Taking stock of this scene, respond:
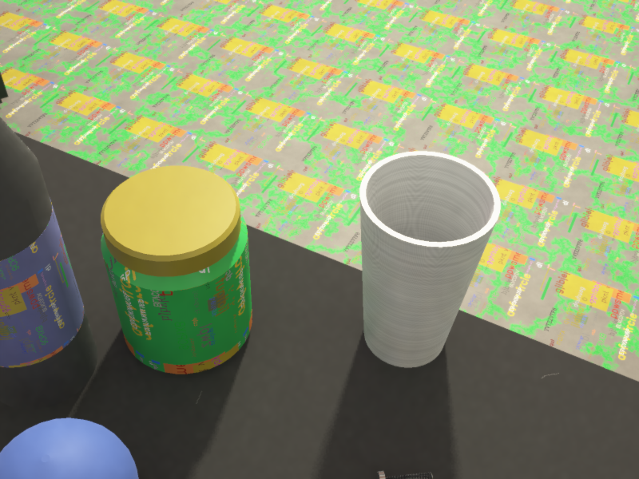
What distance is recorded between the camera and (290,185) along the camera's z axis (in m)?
1.691

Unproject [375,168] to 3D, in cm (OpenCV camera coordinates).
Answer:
(2.8, -3.6, 37.8)

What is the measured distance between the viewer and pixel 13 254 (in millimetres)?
324

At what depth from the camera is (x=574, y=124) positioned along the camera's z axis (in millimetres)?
1884

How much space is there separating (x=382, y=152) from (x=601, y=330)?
0.650 meters

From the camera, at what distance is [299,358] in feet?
1.411

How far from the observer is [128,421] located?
1.309 feet

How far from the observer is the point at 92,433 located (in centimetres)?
32.9

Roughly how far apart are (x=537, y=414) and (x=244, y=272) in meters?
0.179

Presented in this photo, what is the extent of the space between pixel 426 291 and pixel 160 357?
0.486 ft

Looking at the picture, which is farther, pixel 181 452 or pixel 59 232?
pixel 181 452

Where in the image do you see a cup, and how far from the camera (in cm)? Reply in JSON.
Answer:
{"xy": [416, 271], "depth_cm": 35.6}

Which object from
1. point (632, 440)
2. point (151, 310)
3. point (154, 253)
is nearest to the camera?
point (154, 253)

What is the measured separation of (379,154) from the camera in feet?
5.830

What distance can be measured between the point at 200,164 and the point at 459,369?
137.3 cm

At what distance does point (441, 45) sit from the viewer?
2121 millimetres

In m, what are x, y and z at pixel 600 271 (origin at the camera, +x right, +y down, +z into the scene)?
(0.578, 0.065, 1.537)

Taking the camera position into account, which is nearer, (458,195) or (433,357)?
(458,195)
